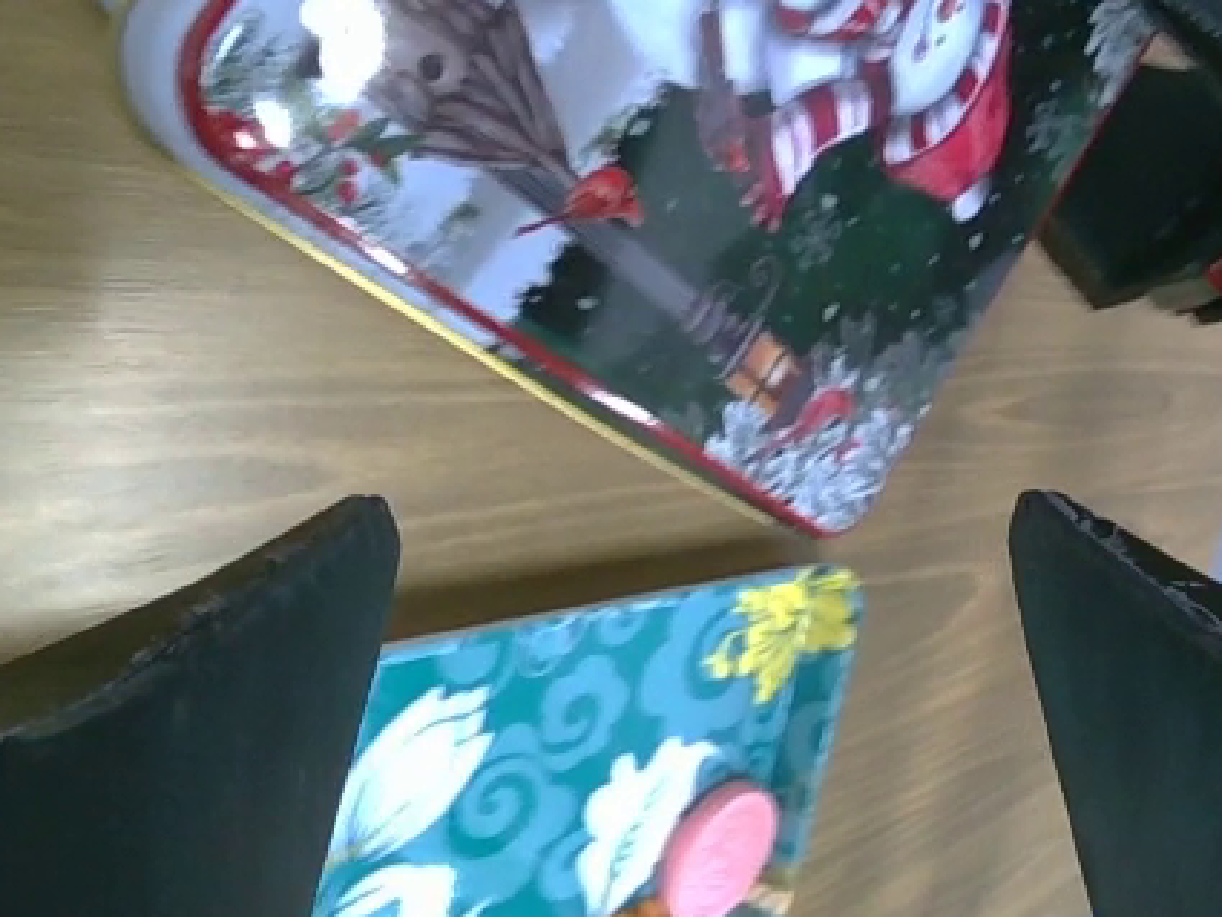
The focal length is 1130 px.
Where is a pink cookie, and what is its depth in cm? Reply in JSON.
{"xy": [723, 846], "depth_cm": 32.9}
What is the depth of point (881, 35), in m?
0.176
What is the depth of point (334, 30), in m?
0.121
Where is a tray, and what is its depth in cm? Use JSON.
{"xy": [501, 812], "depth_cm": 26.7}
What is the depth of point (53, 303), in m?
0.172
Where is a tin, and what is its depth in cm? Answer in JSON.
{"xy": [645, 35], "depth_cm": 14.8}
